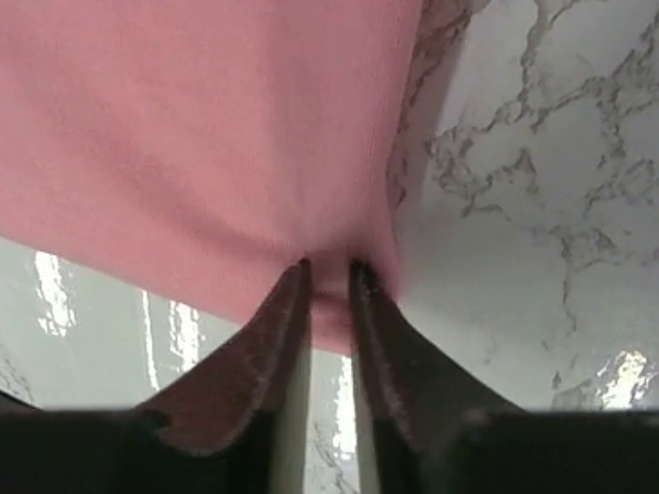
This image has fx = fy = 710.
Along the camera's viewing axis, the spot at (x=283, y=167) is 14 centimeters out.
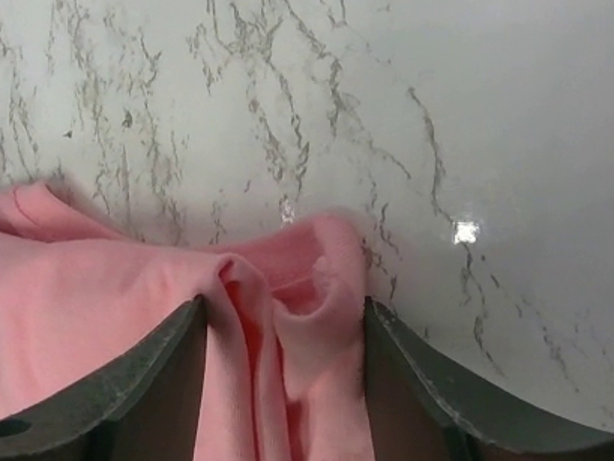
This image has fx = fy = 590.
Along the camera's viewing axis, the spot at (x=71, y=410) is 8 centimeters out.
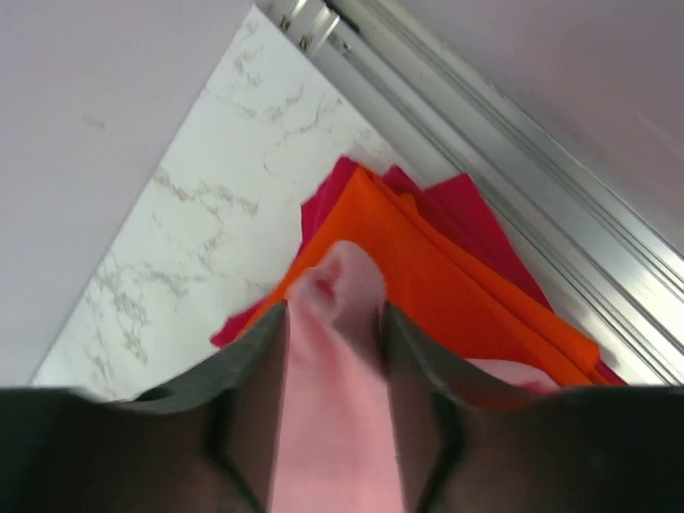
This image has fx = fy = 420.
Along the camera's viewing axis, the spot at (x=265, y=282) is 38 centimeters out.
